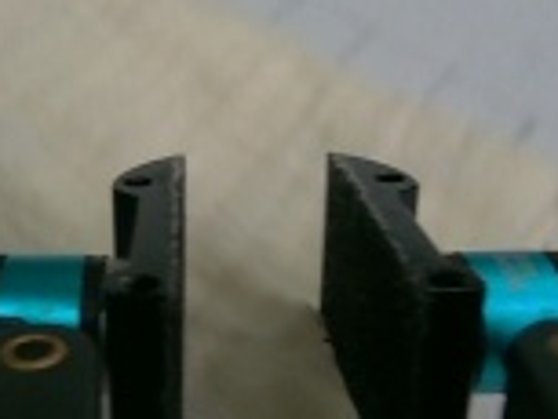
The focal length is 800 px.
Question: So how far away from us is pixel <424, 289> in this picture, in mm? Roughly is fine.
Answer: 74

Question: What's the distance from my viewpoint to pixel <424, 388>, in mm? Roughly is fine.
Answer: 76

Question: Which sits in front relative to the camera, pixel <428, 366> or pixel <403, 194>?
Answer: pixel <428, 366>

Question: Is pixel <384, 369> less than 40 mm away from where the picture was taken? Write 1 for yes and 0 for no.
Answer: 0

Question: Depth-wise, pixel <403, 132> or pixel <96, 286>: which comes first?
Answer: pixel <96, 286>

Question: Estimate, in the real 3D scene, the distance from pixel <384, 369> to pixel <403, 194>. [mm] Roughly is fine.
Answer: 22

